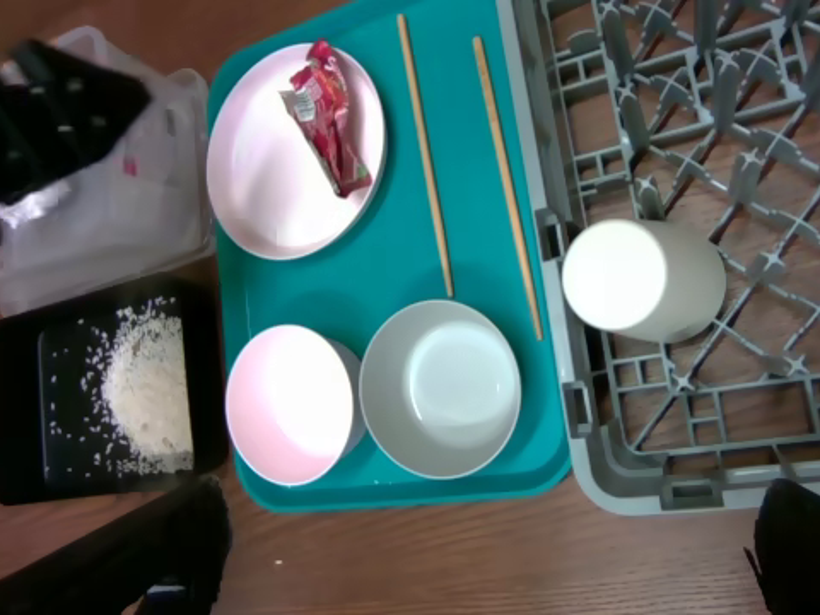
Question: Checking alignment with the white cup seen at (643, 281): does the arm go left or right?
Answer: Easy: right.

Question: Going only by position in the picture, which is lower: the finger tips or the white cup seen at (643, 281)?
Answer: In the picture, the finger tips appear lower than the white cup seen at (643, 281).

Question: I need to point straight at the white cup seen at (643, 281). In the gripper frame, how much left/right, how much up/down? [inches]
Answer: It's 2.9 in right and 1.2 in down.

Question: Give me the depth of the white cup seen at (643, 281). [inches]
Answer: Looks like 10.7 in.

